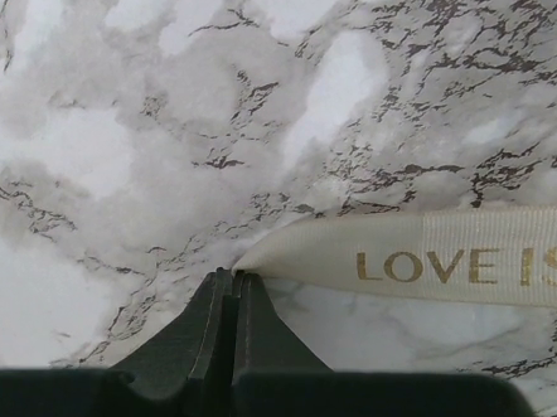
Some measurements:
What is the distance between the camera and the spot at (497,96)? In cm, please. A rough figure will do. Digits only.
12
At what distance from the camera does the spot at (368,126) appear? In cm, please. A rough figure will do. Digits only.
13
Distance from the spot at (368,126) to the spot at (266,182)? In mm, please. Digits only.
33
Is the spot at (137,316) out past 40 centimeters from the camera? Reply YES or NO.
NO
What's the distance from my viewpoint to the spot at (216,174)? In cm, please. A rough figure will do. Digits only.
15
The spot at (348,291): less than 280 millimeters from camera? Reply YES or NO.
YES
